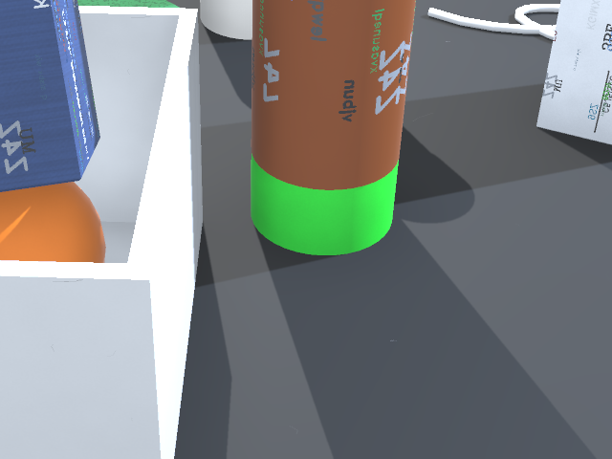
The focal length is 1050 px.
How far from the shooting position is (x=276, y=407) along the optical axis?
44.4cm

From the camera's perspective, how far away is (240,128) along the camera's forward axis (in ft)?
2.068

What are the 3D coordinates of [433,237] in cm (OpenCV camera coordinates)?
(6.6, 0.4, 54.8)

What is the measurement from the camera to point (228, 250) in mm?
532

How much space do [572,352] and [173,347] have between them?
189mm

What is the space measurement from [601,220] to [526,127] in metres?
0.099

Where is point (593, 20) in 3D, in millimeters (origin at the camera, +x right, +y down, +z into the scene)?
(162, -118, 594)

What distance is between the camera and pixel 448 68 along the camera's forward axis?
0.704 m

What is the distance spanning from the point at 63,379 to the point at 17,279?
43mm

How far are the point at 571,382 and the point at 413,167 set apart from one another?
0.591 feet

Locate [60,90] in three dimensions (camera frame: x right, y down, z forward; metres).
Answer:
(-0.081, -0.046, 0.343)

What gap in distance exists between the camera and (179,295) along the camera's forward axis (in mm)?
424

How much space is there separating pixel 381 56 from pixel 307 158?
0.061m

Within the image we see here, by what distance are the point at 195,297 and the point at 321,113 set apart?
0.350 feet

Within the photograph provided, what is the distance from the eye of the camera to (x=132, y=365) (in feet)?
1.120

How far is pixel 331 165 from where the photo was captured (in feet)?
1.640

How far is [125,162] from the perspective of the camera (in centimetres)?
52.1

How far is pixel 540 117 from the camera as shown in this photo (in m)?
0.639
